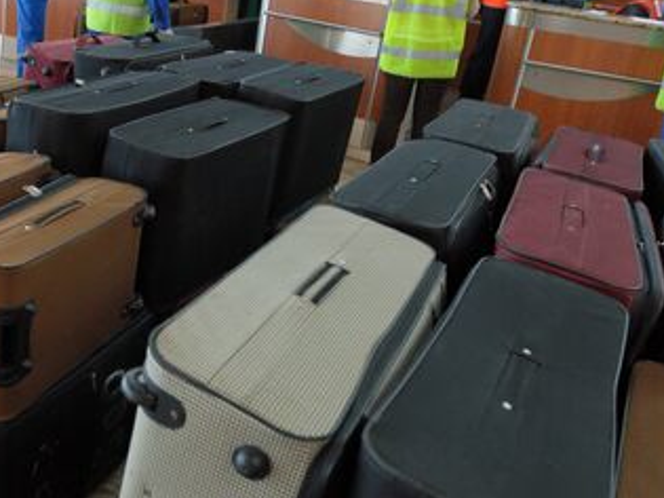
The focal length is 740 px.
**Question:** how far away is the maroon suitcase @ column 587, row 241 from the camera in this shot
Report lengths in cm. A rough figure will do. Write numbers in words.
**Answer:** One hundred ninety-five centimetres.

**Question:** What's the straight distance from the worker in yellow safety vest @ column 426, row 22 over to the hard-shell suitcase @ column 32, row 294 (cm)? A rough figure will do. Write numbers in words.
**Answer:** Three hundred two centimetres.

**Question:** Can you tell if the hard-shell suitcase @ column 32, row 294 is closer to the camera than the worker in yellow safety vest @ column 426, row 22? (yes/no)
**Answer:** Yes.

**Question:** Any idea how far the maroon suitcase @ column 587, row 241 is from the black suitcase @ column 199, row 190 (cm)? A rough figure will do. Write numbers in words.
**Answer:** One hundred eleven centimetres.

**Question:** Which is the closer of the two, the spot at pixel column 405, row 24 or the black suitcase @ column 199, row 190?
**Answer:** The black suitcase @ column 199, row 190.

**Question:** Estimate the distance from the camera to the spot at pixel column 167, row 182. Report lengths in cm. A rough figure will do. Write numbers in words.
**Answer:** Two hundred nineteen centimetres.

**Question:** What's the distance to the spot at pixel column 26, row 123 from the camera position (cm)? A rough figure will do. Write numbers in words.
**Answer:** Two hundred thirty-four centimetres.

